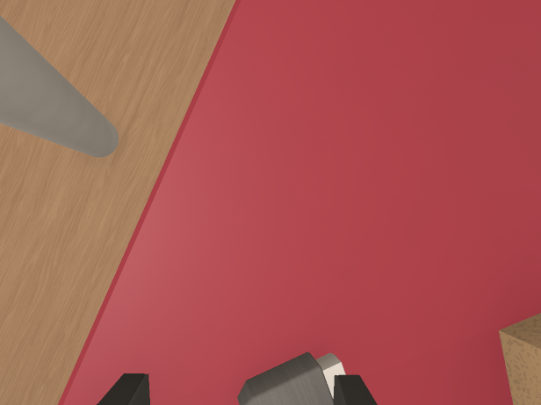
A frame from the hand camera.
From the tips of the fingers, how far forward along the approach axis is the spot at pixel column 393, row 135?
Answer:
3.8 centimeters more.
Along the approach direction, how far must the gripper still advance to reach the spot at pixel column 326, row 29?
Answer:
Roughly 3.4 centimeters ahead of the tips.
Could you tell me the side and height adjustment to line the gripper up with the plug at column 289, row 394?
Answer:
1.9 centimeters right and 0.1 centimeters up, roughly.
